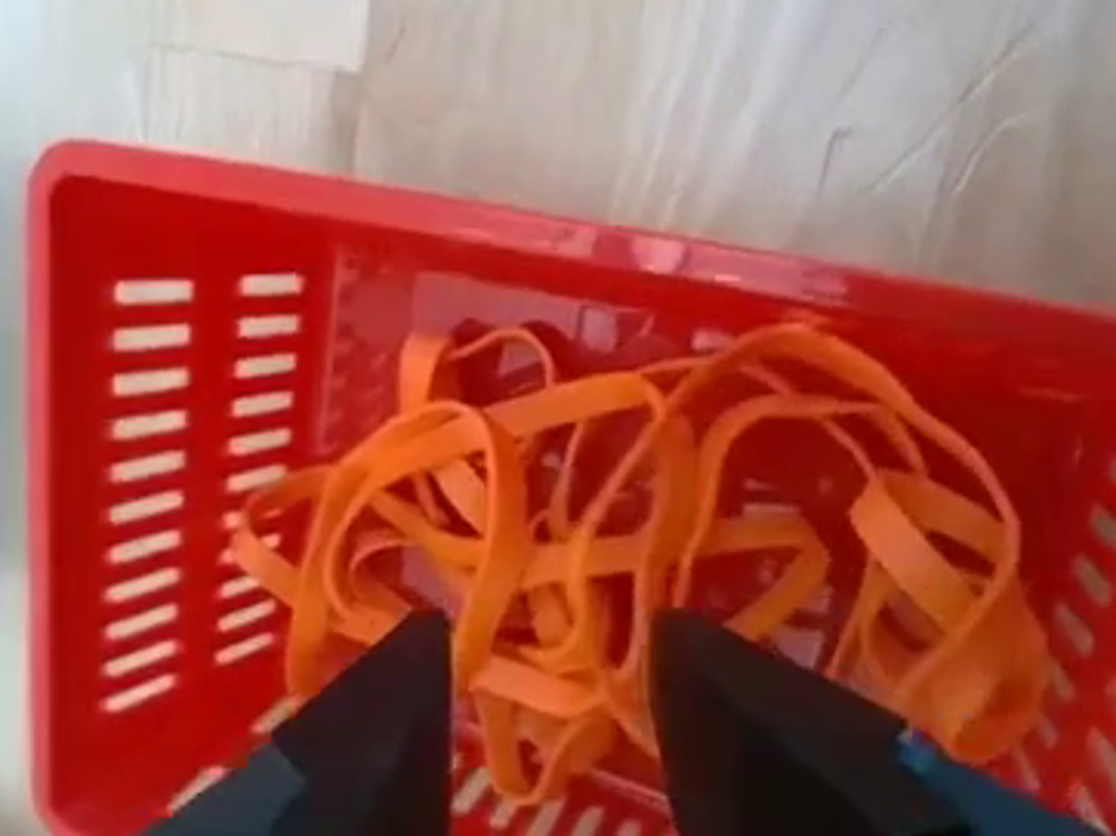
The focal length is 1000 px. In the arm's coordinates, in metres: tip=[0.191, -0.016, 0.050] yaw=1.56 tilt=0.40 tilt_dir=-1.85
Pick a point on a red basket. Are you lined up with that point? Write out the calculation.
Red basket: pixel (174, 393)
Where the gripper would land: (629, 561)
Error right in the picture: about -0.074 m
Error up in the picture: about 0.021 m
Picture right, in the arm's axes = (cos(yaw), sin(yaw)) = (cos(1.56), sin(1.56)) = (0.011, 1.000)
Picture up, in the arm's axes = (-sin(yaw), cos(yaw)) = (-1.000, 0.011)
Move = error right * picture right + error up * picture up = -0.074 * (0.011, 1.000) + 0.021 * (-1.000, 0.011) = (-0.022, -0.074) m
New position = tip + move = (0.191, -0.016) + (-0.022, -0.074) = (0.169, -0.090) m
Distance to move = sqrt((-0.022)^2 + (-0.074)^2) = 0.077 m
Lined up (within 0.02 m)? 0.077 >= 0.02, so no
